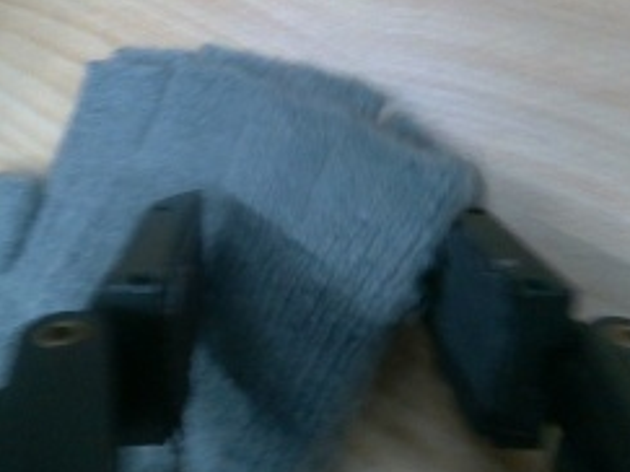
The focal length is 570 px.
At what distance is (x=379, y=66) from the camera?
0.415ft

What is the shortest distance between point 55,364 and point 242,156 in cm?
5.1

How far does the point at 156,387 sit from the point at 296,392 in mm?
25

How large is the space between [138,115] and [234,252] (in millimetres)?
43

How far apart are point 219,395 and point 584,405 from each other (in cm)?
5.2

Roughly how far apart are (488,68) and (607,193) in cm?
3.4

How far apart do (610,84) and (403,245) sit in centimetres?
5.9

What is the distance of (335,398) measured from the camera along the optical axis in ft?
0.292

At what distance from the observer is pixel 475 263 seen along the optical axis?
0.079 metres

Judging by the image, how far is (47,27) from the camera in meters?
0.153

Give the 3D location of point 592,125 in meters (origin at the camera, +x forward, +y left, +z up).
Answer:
(0.113, -0.053, 0.021)

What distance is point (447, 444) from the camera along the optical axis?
0.107m

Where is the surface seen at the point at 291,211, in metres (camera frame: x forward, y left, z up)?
(0.094, 0.004, 0.004)

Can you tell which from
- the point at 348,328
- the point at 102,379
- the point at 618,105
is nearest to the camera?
the point at 102,379

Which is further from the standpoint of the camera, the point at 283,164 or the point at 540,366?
the point at 283,164

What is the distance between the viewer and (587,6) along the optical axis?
118 millimetres

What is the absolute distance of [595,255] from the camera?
0.355ft

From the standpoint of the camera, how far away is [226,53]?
0.134m

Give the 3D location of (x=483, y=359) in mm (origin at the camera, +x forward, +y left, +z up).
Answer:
(77, -22, -16)

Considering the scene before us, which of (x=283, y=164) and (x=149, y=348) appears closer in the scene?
(x=149, y=348)

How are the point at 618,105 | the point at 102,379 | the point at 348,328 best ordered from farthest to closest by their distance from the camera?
the point at 618,105, the point at 348,328, the point at 102,379

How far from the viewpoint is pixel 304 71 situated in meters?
0.128

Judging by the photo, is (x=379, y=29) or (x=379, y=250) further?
(x=379, y=29)
